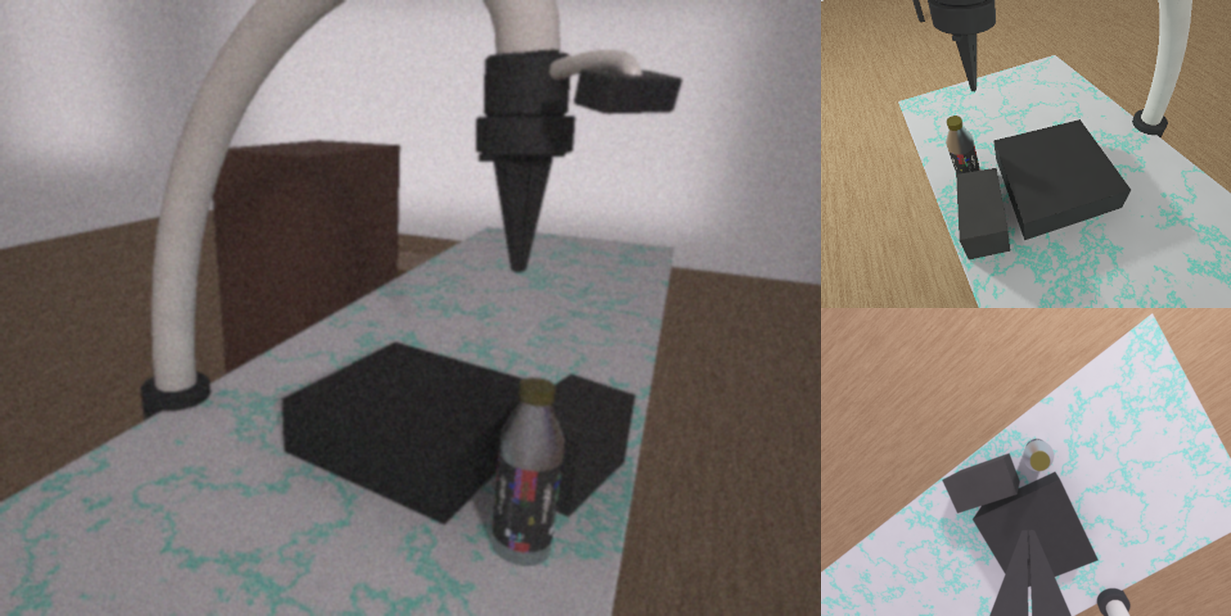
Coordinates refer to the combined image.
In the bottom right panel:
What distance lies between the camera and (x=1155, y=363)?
349mm

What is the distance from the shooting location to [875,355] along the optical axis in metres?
1.100

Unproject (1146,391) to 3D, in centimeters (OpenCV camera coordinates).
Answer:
(28.1, -16.3, 36.1)

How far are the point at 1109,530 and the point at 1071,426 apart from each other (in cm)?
30.5

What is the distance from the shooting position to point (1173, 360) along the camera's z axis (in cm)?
34.7

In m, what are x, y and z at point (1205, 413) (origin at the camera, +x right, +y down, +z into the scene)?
(0.423, -0.114, 0.365)

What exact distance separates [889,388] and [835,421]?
0.524 meters

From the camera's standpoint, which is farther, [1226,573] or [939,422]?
[1226,573]

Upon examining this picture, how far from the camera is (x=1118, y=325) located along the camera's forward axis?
1.018 metres

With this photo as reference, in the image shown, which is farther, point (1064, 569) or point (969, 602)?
point (969, 602)

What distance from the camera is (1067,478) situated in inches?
15.93

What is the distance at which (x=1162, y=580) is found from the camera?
135.9 centimetres

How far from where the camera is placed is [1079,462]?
1.298 ft

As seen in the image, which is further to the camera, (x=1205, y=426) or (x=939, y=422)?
(x=939, y=422)

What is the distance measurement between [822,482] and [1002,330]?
1.887 metres

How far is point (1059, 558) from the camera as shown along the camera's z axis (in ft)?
1.207

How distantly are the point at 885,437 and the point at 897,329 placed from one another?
29.93 inches
